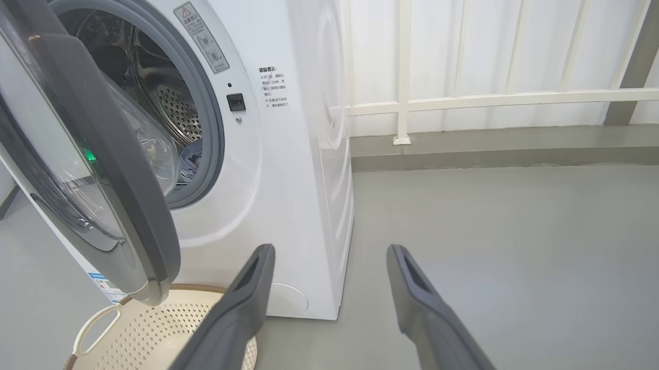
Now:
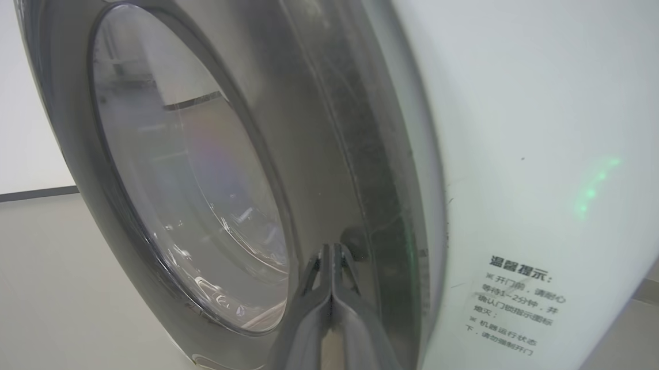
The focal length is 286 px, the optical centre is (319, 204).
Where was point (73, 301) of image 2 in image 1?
[30, 302]
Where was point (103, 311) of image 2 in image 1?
[64, 297]
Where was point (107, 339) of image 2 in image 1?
[80, 310]
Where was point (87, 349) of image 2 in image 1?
[65, 322]
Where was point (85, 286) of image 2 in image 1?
[35, 289]
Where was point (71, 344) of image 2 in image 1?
[47, 326]
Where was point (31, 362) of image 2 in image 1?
[14, 350]
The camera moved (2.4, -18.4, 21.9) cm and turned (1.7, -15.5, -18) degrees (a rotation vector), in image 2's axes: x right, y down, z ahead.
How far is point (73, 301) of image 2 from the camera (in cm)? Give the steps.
In image 1: (30, 302)
Lens distortion: too large to triangulate
Depth ~ 72.8 cm
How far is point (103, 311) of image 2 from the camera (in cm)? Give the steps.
In image 1: (64, 297)
Lens distortion: too large to triangulate
Depth ~ 70.9 cm
